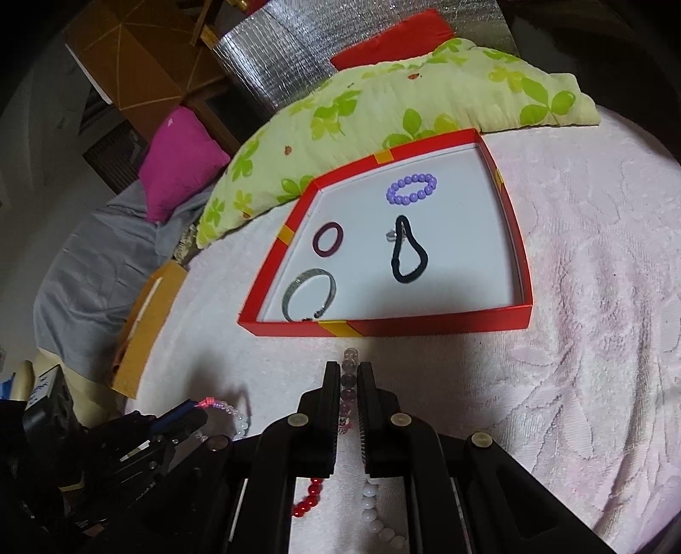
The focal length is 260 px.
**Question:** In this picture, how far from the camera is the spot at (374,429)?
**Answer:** 74 mm

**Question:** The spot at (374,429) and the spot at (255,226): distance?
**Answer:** 498 mm

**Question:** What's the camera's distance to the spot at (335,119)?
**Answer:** 363 mm

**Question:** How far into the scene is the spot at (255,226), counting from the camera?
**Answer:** 493 mm

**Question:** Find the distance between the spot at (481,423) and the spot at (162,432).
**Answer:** 231 mm

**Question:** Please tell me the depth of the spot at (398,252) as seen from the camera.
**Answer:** 232 mm

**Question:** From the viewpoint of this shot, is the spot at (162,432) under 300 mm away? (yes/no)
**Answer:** yes

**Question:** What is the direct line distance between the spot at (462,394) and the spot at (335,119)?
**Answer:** 430 mm

